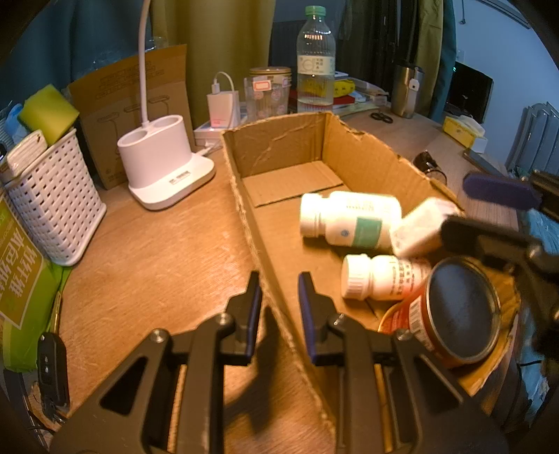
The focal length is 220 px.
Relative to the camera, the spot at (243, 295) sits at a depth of 9.6cm.
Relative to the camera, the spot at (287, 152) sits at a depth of 24.0cm.
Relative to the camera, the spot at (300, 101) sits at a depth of 32.1cm.
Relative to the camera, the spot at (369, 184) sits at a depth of 19.0cm.
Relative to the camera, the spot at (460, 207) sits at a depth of 10.3cm.
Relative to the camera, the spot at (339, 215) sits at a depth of 14.7cm.
